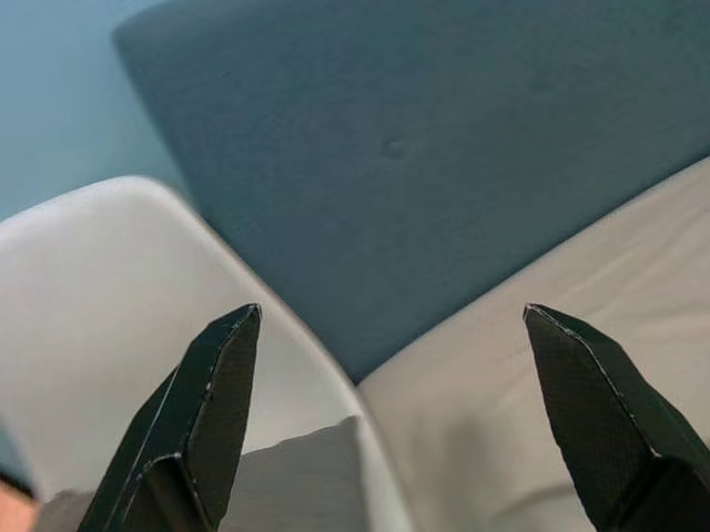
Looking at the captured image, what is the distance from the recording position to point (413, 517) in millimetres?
474

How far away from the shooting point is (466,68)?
1.558 feet

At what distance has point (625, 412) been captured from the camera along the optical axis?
0.073 m

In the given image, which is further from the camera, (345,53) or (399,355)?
(399,355)

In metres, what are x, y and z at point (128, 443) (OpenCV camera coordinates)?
(-0.035, 0.028, 0.069)

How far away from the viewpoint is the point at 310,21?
39.5 cm

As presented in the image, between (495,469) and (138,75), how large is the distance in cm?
52.4

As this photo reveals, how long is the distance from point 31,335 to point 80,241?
0.116 meters

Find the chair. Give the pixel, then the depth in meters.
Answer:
(100, 300), 0.472 meters

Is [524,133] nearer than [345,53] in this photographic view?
No

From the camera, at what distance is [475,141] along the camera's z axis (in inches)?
20.60

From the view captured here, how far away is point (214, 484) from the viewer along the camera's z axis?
3.02 inches

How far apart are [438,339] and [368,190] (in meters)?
0.264

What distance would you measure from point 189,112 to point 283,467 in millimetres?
372

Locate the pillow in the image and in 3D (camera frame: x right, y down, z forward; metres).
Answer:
(301,478), at (-0.057, 0.227, 0.474)

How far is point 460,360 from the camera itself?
0.605 metres

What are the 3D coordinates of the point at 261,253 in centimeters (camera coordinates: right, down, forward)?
(-10.1, -0.9, 48.5)

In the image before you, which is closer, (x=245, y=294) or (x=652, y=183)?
(x=245, y=294)

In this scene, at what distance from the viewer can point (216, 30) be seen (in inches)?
14.70
